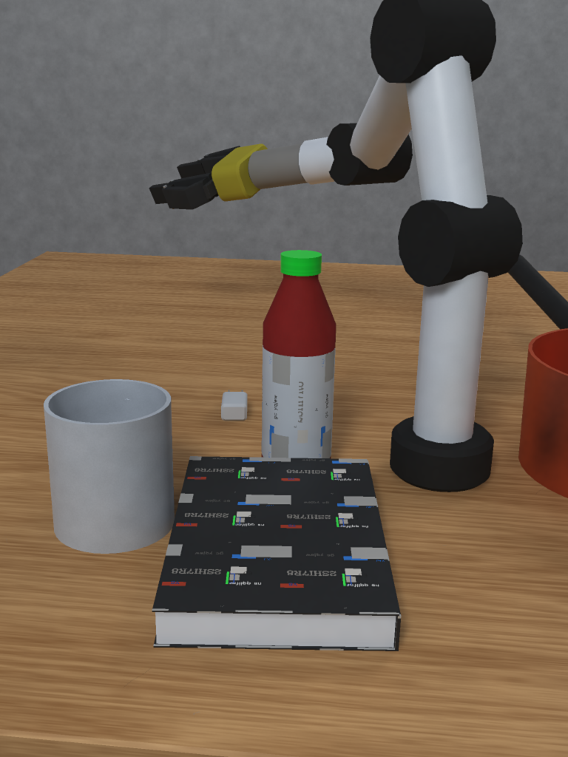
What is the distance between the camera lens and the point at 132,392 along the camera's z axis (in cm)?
60.9

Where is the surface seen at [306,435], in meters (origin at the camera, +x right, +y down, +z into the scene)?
(0.017, 0.043, 0.648)

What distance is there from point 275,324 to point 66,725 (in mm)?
313

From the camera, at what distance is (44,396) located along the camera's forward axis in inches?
32.60

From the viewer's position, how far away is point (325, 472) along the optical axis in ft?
2.060

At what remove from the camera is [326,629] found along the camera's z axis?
0.471 meters

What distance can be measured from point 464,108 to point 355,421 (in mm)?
299

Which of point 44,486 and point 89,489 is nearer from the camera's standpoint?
point 89,489

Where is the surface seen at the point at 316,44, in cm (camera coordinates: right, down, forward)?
(13.4, -139.2, 357.7)

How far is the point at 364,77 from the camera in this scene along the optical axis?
143.18 inches

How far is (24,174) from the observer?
3666 mm

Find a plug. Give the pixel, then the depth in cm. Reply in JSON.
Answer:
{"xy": [234, 406], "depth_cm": 77.2}

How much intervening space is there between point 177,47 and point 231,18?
0.251m

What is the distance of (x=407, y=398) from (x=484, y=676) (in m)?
0.409

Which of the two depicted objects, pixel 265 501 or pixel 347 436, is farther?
pixel 347 436

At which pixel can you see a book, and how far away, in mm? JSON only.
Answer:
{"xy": [277, 559], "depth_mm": 516}

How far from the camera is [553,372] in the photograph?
0.636 m

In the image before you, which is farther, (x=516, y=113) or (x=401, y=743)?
(x=516, y=113)

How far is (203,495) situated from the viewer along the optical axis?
0.591 metres
